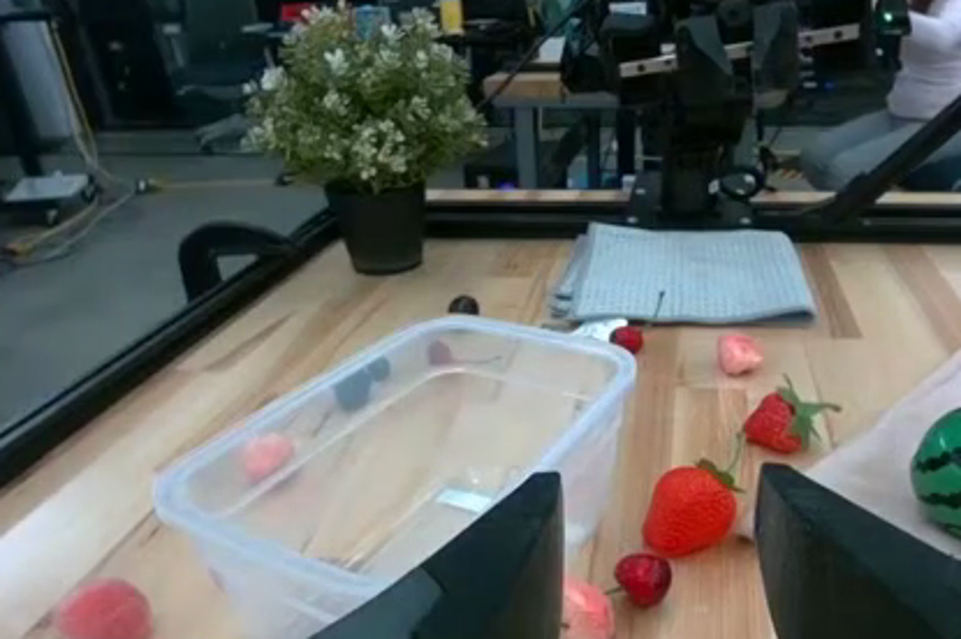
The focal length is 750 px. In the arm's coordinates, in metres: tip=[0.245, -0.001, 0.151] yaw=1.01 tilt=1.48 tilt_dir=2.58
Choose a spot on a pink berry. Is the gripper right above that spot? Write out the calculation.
Pink berry: pixel (103, 617)
Where the gripper would land: below the picture
Offset right in the picture ≈ -0.197 m
Offset up in the picture ≈ 0.128 m
Picture right, in the arm's axes = (cos(yaw), sin(yaw)) = (cos(1.01), sin(1.01)) = (0.532, 0.847)
Picture up, in the arm's axes = (-sin(yaw), cos(yaw)) = (-0.847, 0.532)
Move = offset right × picture right + offset up × picture up = -0.197 × (0.532, 0.847) + 0.128 × (-0.847, 0.532) = (-0.213, -0.099) m
New position = tip + move = (0.245, -0.001) + (-0.213, -0.099) = (0.032, -0.100) m
Distance to move = √((-0.213)² + (-0.099)²) = 0.235 m
Lined up (within 0.02 m)? 0.235 ≥ 0.02, so no
